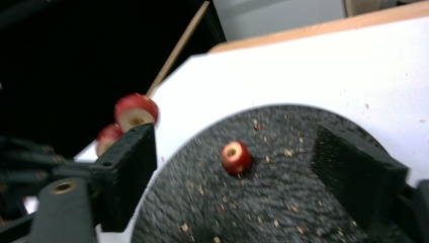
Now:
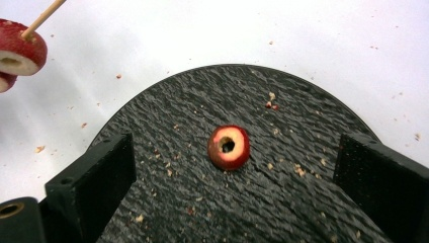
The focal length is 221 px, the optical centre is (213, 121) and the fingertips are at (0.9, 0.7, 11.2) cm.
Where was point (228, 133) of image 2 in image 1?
[231, 146]
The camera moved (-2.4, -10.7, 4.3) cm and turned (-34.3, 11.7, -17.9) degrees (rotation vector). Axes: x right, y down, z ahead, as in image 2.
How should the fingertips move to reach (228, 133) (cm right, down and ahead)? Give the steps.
Same point in image 1: (231, 146)
Lens distortion: small
With the camera's turn undone = (231, 146) rotated by (34.3, -11.7, 17.9) degrees = (198, 3)
Disparity in y = 3 - 133 = -130 px
Pixels from centre = 3 - 121 = -118 px
Depth = (focal length × move down - pixels from centre × move ahead) / disparity = (221 × (-10.7) - (-118) × 4.3) / (-130) = (-2364.7 - (-507.4)) / (-130) = -1857.3 / (-130) = 14.3 cm
Right of the camera = (x - centre x) × depth / focal length = (228 - 213) × 14.3 / 221 = 1.0 cm
Down from the camera = (y - centre y) × depth / focal length = (133 - 121) × 14.3 / 221 = 0.8 cm
From the fingertips = (right, down, depth) - fingertips = (1.0, 0.8, 14.3) - (0.9, 0.7, 11.2) = (0.1, 0.1, 3.1) cm
Is that point where the fingertips would close? no
